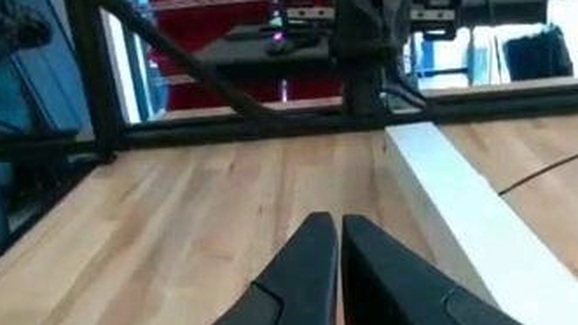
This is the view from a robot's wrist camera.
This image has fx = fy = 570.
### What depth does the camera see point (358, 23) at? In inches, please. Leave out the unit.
21.5

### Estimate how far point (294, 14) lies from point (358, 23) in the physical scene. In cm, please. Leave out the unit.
7.8

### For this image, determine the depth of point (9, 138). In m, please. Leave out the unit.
0.836

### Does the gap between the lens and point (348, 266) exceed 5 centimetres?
Yes.

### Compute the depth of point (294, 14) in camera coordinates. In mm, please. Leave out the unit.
589

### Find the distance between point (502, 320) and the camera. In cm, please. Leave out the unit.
6.7

